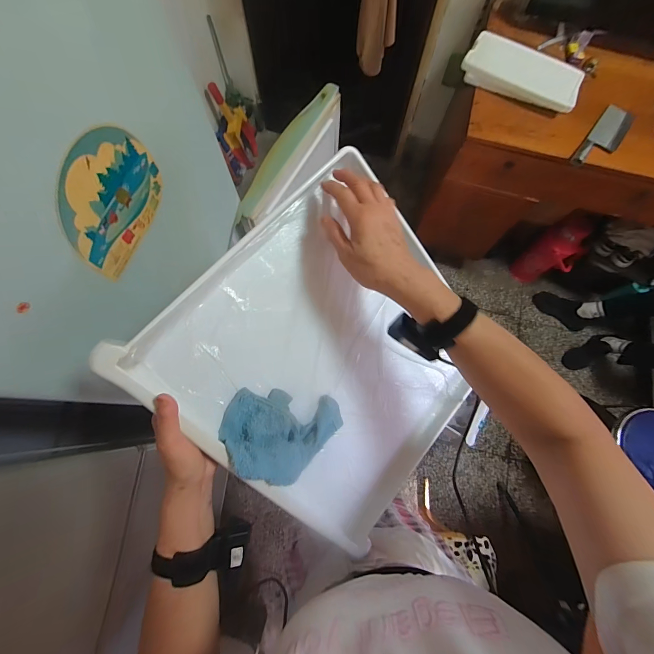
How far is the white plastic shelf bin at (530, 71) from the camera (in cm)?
98.6
